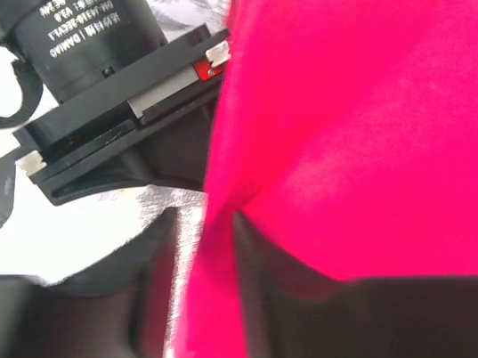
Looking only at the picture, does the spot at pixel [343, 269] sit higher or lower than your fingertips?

lower

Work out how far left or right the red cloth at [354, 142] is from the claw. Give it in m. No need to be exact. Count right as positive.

0.08

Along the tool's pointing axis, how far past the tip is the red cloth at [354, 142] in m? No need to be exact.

0.05

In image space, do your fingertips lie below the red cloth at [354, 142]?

yes

